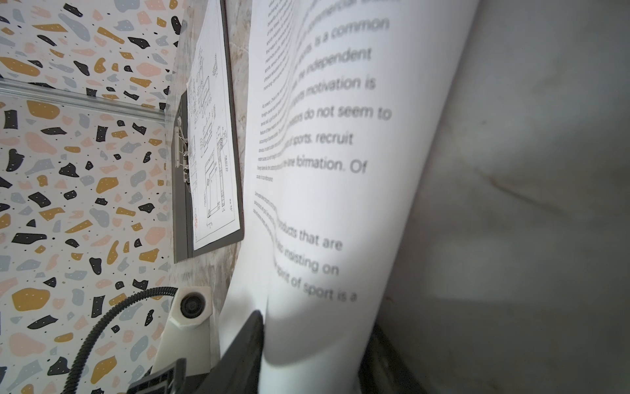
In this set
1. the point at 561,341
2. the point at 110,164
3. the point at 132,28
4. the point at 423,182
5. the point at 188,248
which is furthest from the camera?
the point at 110,164

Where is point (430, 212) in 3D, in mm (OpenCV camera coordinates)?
(40, 6, 74)

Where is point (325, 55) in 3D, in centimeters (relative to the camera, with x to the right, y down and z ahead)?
(0.4, -3.7, 6.2)

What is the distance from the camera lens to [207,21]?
0.310 metres

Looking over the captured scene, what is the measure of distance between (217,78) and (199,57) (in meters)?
0.122

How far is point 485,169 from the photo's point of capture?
62mm

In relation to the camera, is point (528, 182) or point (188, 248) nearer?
point (528, 182)

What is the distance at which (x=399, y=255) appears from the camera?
3.26 inches

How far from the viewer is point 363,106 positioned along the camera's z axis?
57mm

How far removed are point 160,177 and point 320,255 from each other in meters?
0.917

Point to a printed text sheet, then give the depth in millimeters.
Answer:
(340, 171), 59 millimeters

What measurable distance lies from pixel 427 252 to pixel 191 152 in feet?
1.290

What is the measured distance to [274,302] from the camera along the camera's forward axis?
69mm

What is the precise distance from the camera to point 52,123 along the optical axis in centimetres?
65.9

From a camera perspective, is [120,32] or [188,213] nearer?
[188,213]

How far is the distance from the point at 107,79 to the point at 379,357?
0.934 m

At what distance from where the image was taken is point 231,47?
0.234 m

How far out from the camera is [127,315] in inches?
26.25
